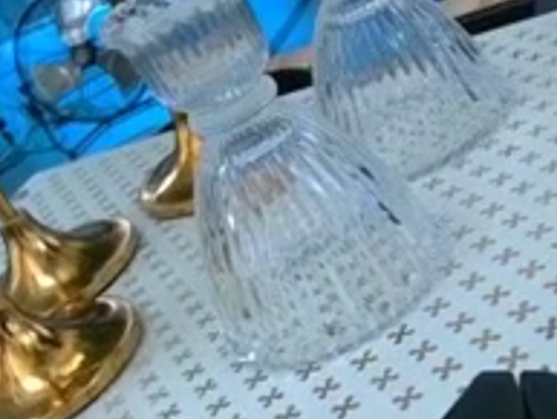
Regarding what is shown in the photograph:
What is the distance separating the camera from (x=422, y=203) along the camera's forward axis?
0.267 meters

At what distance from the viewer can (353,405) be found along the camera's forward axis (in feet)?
0.725

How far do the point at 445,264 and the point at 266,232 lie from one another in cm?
5.0

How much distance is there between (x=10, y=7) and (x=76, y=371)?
16.085 ft

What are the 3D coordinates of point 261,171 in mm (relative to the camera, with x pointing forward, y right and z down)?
(246, -3, -9)

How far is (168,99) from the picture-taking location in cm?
24.5

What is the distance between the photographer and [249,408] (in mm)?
242

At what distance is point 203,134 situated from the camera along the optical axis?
9.83 inches

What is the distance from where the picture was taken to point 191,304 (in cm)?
31.2

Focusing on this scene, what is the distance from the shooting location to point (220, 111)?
0.244 m

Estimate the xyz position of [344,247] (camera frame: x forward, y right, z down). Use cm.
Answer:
(24.3, 1.8, 1.0)

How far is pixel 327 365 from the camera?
9.46 inches

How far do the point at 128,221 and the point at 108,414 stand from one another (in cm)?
12.0

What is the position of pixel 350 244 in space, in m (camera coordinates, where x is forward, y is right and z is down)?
(0.243, 0.019, 0.009)

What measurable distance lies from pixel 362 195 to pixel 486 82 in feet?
0.340

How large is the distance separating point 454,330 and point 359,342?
0.089 ft

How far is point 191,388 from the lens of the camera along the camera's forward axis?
0.871ft
